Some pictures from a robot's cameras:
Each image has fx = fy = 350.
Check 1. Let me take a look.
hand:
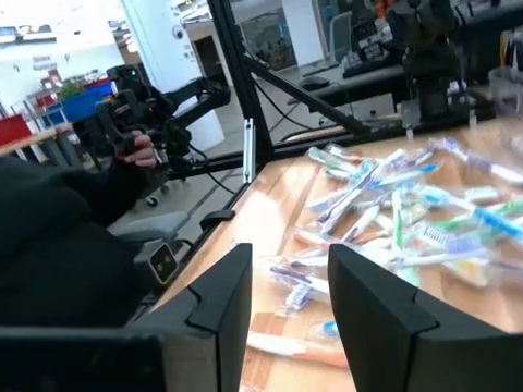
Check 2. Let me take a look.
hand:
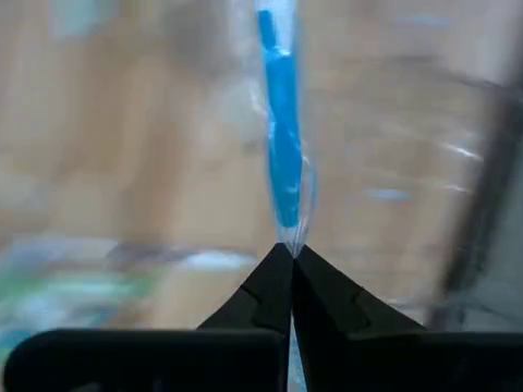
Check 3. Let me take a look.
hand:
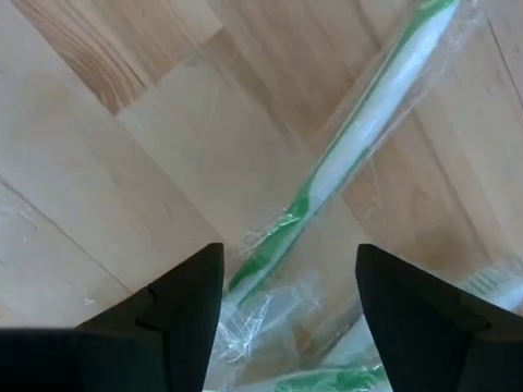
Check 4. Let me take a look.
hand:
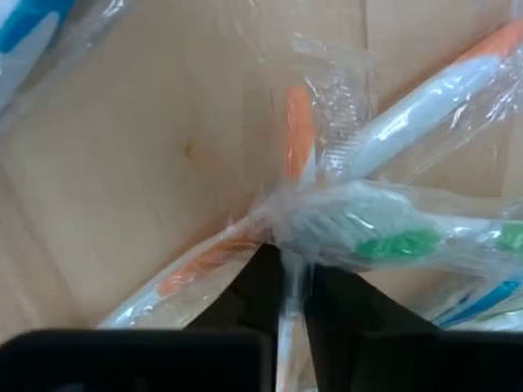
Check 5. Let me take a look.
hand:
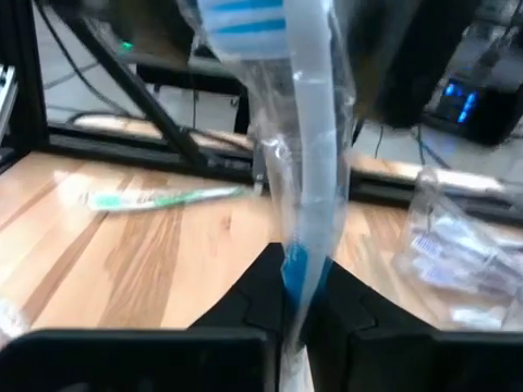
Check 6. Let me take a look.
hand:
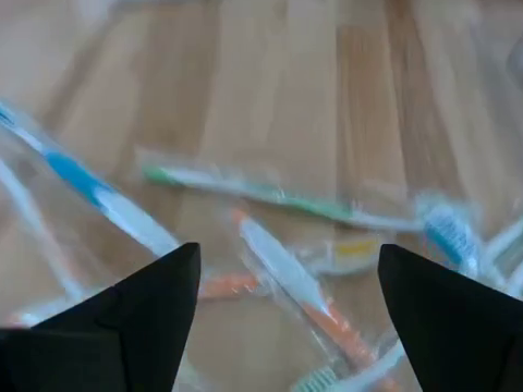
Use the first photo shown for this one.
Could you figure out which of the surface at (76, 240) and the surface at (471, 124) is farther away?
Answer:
The surface at (471, 124)
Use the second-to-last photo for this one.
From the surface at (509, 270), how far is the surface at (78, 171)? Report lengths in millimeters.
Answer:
503 millimetres
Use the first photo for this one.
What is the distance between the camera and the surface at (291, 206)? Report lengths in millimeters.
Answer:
571 millimetres
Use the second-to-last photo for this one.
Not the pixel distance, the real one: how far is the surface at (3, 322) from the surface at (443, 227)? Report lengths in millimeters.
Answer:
395 millimetres
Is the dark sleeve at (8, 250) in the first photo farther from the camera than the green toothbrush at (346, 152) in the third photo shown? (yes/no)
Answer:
Yes
